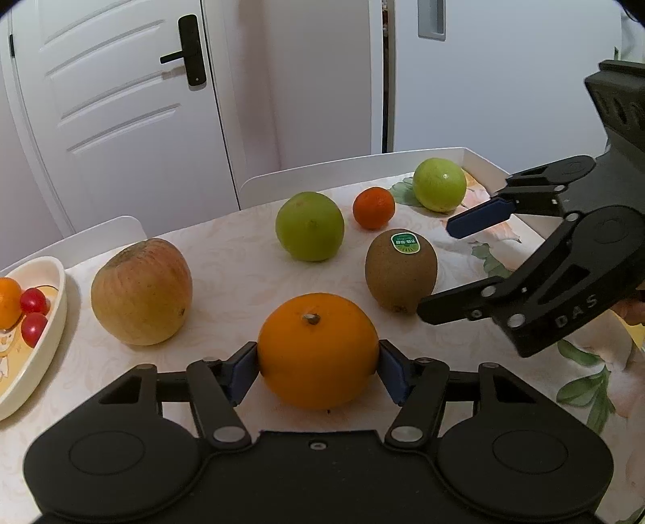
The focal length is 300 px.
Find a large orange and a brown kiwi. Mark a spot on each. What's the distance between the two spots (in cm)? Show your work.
Large orange: at (319, 351), depth ≈ 12.2 cm
Brown kiwi: at (401, 270), depth ≈ 17.9 cm
Offset across the image ≈ 6.1 cm
Depth offset = 17.9 − 12.2 = 5.7 cm
Straight-line distance = √(offset across the image² + depth offset²) = √(6.1² + 5.7²) = 8.3 cm
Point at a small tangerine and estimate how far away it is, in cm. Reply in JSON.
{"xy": [374, 208], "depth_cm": 25.0}
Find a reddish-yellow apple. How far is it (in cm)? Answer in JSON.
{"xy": [141, 292], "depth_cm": 15.3}
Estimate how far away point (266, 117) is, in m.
1.004
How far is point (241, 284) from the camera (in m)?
0.225
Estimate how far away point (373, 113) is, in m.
0.338
